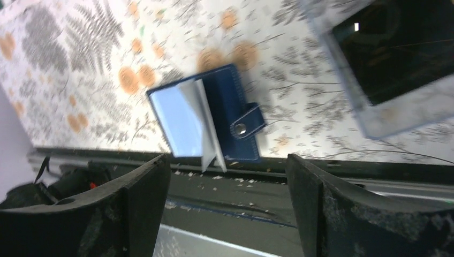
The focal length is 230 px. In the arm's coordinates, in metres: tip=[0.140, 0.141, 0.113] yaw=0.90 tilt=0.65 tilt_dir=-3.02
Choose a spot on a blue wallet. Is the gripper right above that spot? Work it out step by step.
Blue wallet: pixel (212, 123)
Where the gripper would land: (280, 108)
Offset right in the picture ≈ -0.054 m
Offset up in the picture ≈ -0.009 m
Picture right, in the arm's axes = (cos(yaw), sin(yaw)) = (cos(0.90), sin(0.90)) = (0.622, 0.783)
Picture up, in the arm's axes = (-sin(yaw), cos(yaw)) = (-0.783, 0.622)
Move = offset right * picture right + offset up * picture up = -0.054 * (0.622, 0.783) + (-0.009) * (-0.783, 0.622) = (-0.027, -0.048) m
New position = tip + move = (0.140, 0.141) + (-0.027, -0.048) = (0.113, 0.093) m
Distance to move = sqrt((-0.027)^2 + (-0.048)^2) = 0.055 m
Lined up (within 0.02 m)? 0.055 >= 0.02, so no
